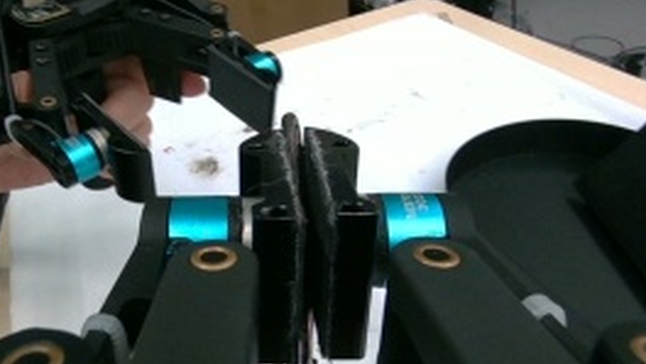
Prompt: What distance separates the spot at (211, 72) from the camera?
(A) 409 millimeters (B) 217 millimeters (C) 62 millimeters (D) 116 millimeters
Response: (B) 217 millimeters

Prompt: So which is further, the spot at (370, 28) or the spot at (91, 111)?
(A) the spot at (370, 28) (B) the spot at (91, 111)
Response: (A) the spot at (370, 28)

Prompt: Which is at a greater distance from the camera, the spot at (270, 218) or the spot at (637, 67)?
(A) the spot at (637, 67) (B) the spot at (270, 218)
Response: (A) the spot at (637, 67)

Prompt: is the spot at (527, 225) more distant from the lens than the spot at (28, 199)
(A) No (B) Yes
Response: (A) No

